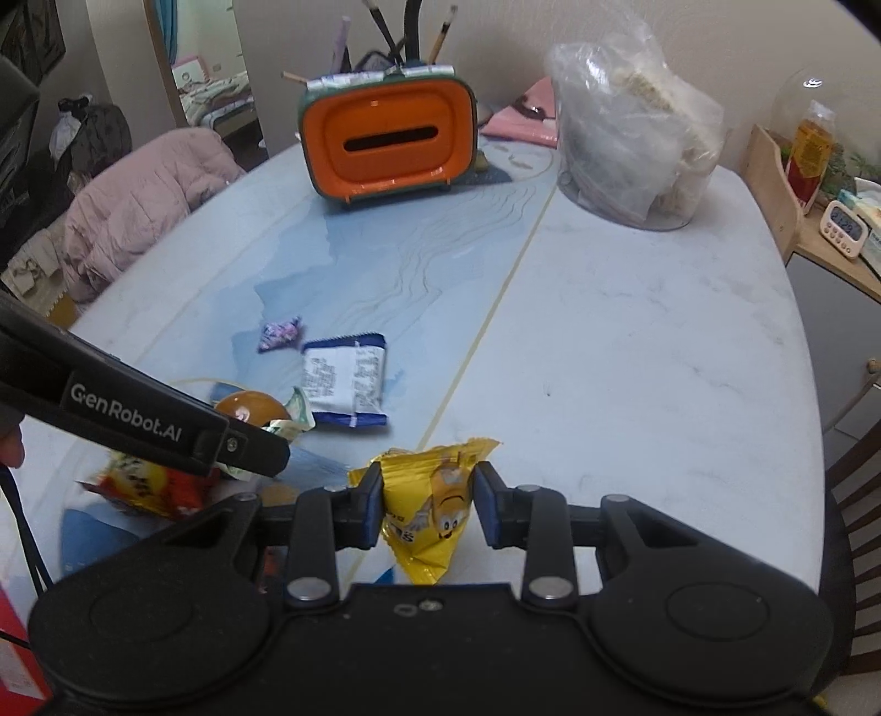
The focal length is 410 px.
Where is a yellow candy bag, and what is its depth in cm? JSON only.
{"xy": [427, 493], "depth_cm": 12.8}
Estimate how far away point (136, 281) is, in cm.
41.2
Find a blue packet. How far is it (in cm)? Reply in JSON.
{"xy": [347, 366], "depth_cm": 28.5}
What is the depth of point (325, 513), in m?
0.08
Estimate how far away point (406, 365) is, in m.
0.30
